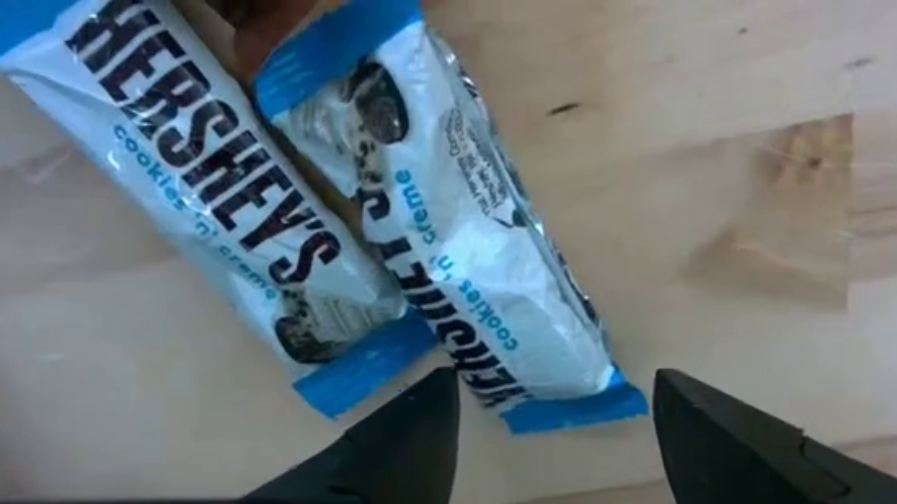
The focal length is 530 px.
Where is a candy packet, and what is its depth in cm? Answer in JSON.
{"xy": [366, 90], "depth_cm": 7.4}
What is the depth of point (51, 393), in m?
0.123
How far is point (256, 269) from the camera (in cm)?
9.5
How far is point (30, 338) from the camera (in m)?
0.117
